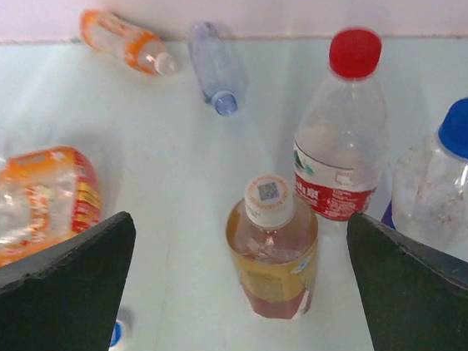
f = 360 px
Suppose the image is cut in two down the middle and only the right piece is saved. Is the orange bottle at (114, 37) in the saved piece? no
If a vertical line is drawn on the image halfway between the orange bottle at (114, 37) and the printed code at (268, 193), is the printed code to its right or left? right
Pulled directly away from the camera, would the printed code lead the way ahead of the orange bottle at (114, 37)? no
